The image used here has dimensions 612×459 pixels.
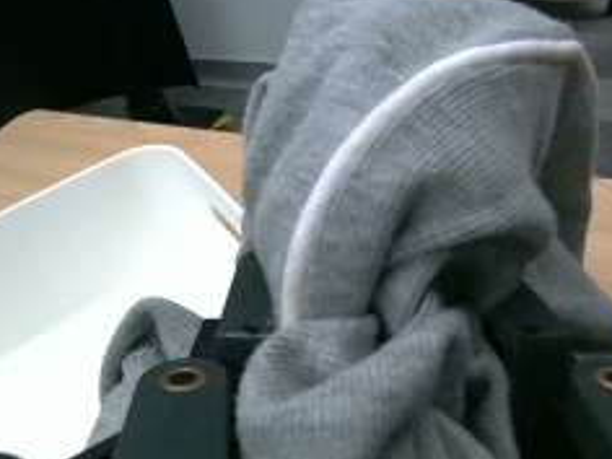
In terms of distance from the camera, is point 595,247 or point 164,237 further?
point 164,237

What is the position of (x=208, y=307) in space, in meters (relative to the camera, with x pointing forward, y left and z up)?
(0.376, 0.065, -0.052)

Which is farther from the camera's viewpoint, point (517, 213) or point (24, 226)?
point (24, 226)

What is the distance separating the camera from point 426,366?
0.068 metres

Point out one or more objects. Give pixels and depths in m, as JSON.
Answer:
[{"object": "grey cloth", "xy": [418, 263], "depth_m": 0.077}]

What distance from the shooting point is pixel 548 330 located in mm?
78

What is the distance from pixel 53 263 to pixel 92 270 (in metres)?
0.027

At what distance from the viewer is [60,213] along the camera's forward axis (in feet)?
1.186

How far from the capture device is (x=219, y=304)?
0.375 metres

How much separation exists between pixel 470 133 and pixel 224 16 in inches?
74.22

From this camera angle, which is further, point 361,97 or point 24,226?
point 24,226

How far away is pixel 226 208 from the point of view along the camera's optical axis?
1.019 ft

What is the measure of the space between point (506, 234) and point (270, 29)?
1800 millimetres

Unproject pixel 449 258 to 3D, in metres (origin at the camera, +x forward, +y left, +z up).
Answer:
(0.078, -0.020, -0.004)

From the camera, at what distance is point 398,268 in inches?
3.08

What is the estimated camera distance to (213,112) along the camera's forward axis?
6.005ft

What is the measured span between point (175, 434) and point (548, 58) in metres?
0.070

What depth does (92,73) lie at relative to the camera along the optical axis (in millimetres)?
1839
